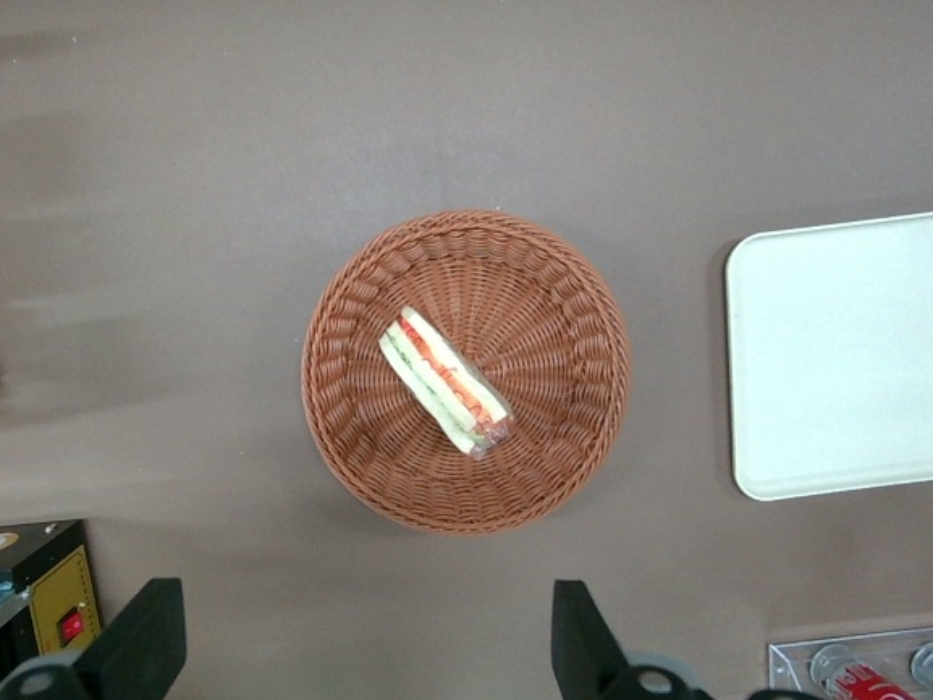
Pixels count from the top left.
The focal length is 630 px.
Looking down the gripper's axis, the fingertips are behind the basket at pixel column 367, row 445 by 431mm.
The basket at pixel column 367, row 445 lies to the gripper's left.
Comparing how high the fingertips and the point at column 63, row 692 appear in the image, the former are higher.
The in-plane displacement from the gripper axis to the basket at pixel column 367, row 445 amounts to 35mm to the left and 74mm down.
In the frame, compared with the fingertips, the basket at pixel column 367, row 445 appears higher.
